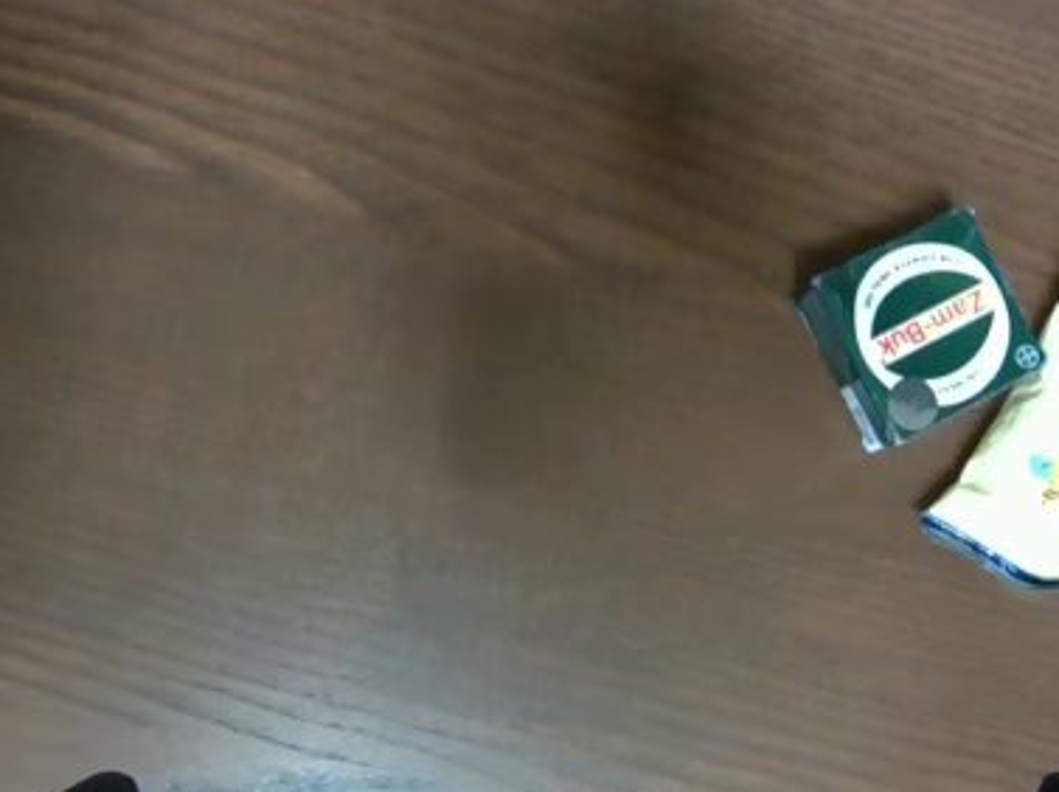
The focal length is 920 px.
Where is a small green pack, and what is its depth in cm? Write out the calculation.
Location: (917, 321)
Opposite edges: (832, 373), (1007, 287)
Size in pixels = sqrt((1007 - 832)^2 + (373 - 287)^2) = 195 px
Real size: about 6.7 cm
Depth = focal length * real size / size in pixels = 920 * 6.7 / 195 = 31.6 cm
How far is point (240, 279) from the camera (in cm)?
30.6
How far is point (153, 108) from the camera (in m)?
0.306
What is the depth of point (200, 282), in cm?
30.4
